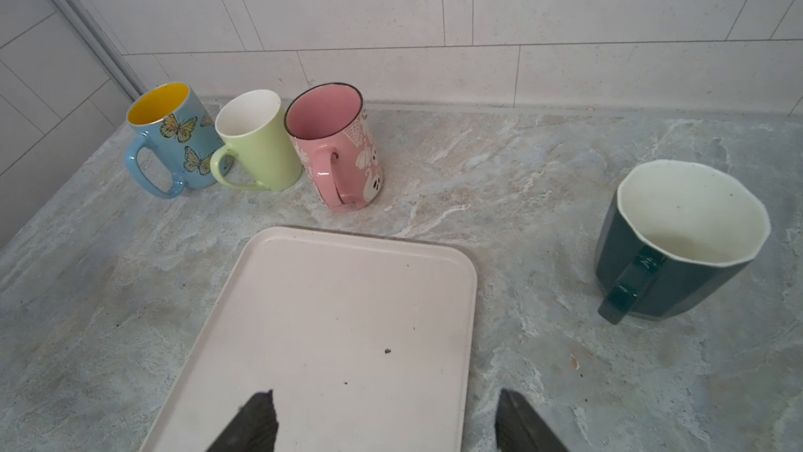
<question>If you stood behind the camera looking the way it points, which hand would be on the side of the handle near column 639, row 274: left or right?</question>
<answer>right</answer>
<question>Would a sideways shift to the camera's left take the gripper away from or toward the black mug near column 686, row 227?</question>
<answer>away from</answer>
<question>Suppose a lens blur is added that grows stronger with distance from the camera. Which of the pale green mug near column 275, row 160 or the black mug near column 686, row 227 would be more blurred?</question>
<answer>the pale green mug</answer>
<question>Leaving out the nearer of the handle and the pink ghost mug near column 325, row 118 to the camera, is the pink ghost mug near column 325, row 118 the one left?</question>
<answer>yes</answer>
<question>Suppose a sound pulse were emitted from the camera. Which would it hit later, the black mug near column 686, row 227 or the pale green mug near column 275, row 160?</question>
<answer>the pale green mug</answer>
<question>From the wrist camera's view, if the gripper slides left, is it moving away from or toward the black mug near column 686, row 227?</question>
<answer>away from</answer>
